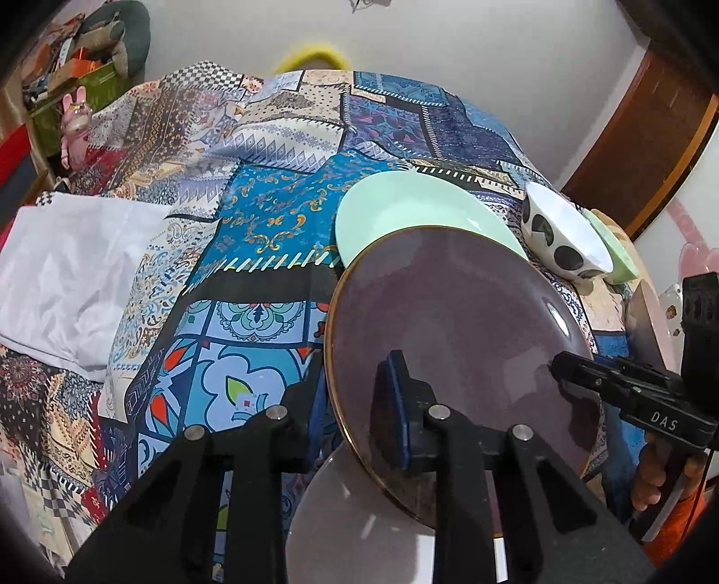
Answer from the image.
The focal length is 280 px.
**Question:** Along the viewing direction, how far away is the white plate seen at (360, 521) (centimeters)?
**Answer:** 9.3 cm

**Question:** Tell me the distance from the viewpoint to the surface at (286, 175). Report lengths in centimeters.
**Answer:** 36.3 cm

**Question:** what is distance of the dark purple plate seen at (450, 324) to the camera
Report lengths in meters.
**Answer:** 0.157 m

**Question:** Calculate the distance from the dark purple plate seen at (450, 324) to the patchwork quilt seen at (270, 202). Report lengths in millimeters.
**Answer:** 204 mm

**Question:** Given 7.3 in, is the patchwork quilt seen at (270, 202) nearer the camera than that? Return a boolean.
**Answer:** false

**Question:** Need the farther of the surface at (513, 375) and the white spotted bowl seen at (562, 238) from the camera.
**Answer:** the white spotted bowl seen at (562, 238)

